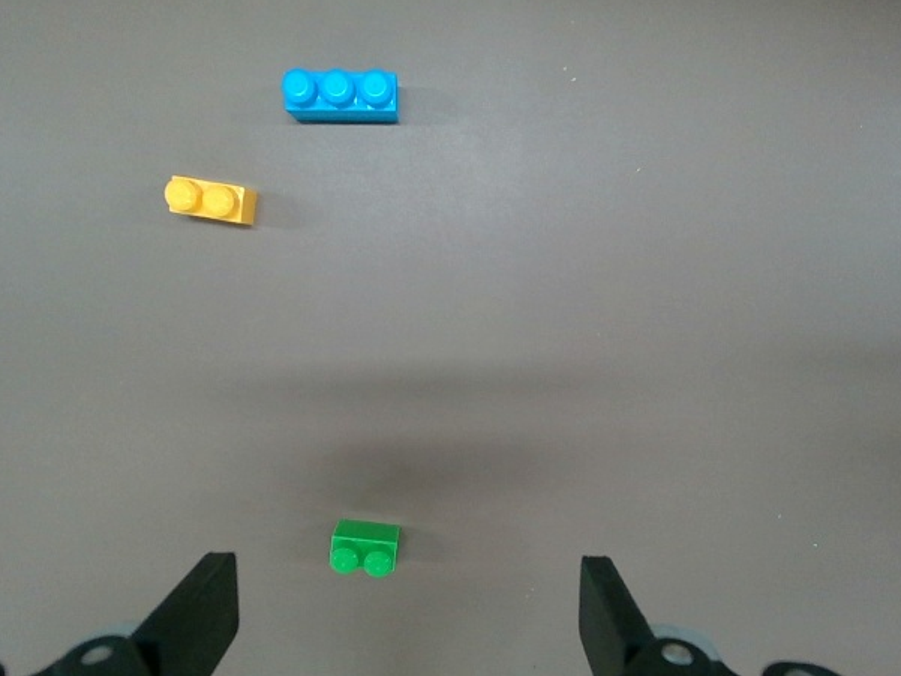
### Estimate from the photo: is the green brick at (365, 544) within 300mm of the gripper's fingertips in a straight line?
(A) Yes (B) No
(B) No

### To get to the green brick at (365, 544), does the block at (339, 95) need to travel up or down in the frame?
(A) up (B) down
(B) down

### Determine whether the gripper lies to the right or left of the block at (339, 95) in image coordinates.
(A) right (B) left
(A) right

